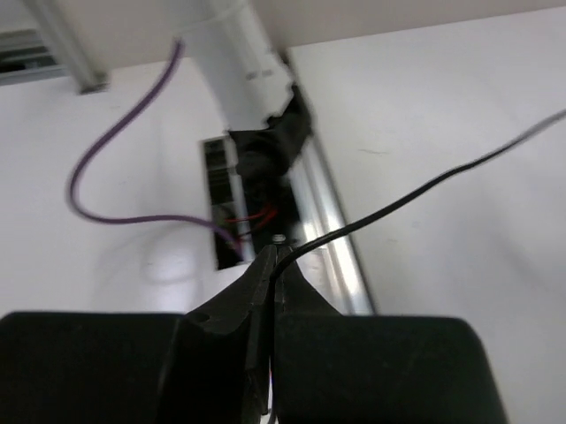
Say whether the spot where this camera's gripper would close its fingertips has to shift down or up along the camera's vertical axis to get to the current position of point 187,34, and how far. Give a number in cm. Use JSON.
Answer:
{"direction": "up", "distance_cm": 15.2}

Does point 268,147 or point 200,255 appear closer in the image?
point 268,147

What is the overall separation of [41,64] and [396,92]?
24.53 inches

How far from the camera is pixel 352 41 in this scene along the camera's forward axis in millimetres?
628

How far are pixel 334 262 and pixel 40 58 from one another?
0.640 metres

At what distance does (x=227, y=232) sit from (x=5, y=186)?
1.060 ft

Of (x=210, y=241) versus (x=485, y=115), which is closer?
(x=210, y=241)

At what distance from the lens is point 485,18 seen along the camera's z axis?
0.660m

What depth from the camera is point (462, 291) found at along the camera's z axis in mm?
396

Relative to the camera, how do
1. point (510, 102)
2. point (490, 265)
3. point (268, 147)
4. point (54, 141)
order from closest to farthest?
point (268, 147) < point (490, 265) < point (54, 141) < point (510, 102)

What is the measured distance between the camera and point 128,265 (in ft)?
1.365

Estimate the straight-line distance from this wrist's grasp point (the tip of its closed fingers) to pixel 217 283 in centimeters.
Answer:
27.4

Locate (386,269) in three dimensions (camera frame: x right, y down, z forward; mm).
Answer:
(114, 71, 410)

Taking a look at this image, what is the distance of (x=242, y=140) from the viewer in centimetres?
33.5

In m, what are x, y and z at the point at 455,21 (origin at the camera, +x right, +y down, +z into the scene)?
(0.313, -0.359, 0.655)

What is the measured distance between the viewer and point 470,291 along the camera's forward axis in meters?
0.396

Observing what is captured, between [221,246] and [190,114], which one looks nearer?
[221,246]

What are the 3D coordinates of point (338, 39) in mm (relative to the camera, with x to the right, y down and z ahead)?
(87, -311, 631)

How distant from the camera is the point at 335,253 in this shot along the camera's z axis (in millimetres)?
422

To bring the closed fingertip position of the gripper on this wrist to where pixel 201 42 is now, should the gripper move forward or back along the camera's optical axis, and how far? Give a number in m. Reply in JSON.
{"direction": "forward", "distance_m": 0.115}

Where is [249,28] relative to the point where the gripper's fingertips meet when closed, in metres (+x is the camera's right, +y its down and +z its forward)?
(-0.028, -0.167, 0.132)

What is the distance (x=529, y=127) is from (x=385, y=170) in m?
0.244

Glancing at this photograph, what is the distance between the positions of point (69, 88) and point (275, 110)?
440mm

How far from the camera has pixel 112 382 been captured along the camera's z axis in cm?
3.0

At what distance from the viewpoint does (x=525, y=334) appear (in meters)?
0.371

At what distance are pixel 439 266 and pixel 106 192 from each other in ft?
1.445

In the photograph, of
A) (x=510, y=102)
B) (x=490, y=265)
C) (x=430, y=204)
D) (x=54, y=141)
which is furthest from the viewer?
(x=510, y=102)
